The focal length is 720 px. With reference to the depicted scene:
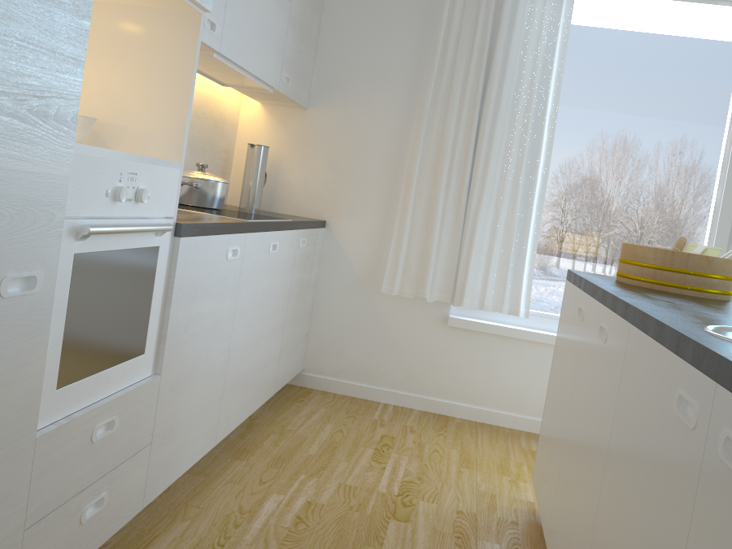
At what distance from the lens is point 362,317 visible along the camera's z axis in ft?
13.2

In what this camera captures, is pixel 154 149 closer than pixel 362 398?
Yes

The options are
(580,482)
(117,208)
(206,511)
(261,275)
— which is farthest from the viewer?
(261,275)

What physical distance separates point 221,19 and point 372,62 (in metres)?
1.47

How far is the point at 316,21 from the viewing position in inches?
152

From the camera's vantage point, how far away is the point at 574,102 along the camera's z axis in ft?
12.7

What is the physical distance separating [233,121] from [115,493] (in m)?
2.49

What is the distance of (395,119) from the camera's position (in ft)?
12.9

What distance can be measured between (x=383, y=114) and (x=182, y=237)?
2.11m

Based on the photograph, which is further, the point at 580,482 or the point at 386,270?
the point at 386,270

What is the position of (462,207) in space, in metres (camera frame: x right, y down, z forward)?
(0.51, -0.35, 3.81)

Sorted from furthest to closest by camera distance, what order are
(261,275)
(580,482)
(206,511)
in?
(261,275), (206,511), (580,482)

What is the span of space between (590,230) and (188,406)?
245 centimetres

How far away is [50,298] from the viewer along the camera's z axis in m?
1.45

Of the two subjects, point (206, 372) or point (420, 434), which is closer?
point (206, 372)

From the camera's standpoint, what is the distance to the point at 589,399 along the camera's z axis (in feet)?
6.59

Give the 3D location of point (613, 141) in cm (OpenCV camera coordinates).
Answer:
(132, -71, 385)

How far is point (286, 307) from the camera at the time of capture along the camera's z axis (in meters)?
3.46

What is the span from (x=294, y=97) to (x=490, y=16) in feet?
3.65

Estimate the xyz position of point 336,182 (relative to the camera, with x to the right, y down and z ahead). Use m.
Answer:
(-0.17, -0.51, 3.99)

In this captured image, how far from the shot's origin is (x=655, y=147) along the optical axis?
12.5 ft

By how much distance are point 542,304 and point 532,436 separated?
2.31 ft

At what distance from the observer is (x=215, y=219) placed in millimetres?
2508
